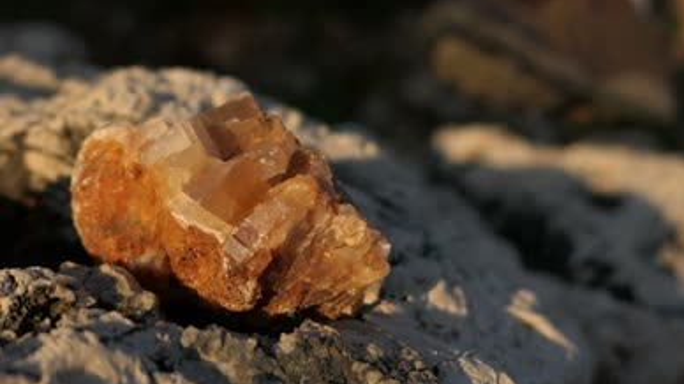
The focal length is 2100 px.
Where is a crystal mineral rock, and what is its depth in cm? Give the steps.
Location: (228, 215)
Edges: (76, 166), (386, 268)
Apparent size = √((386 − 76)² + (268 − 166)²) = 326 px
Physical size ≈ 9.5 cm
Distance = focal length × physical size / apparent size = 2100 × 9.5 / 326 = 61.2 cm
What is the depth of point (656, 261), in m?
0.843
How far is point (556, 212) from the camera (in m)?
0.872
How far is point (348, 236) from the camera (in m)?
0.609
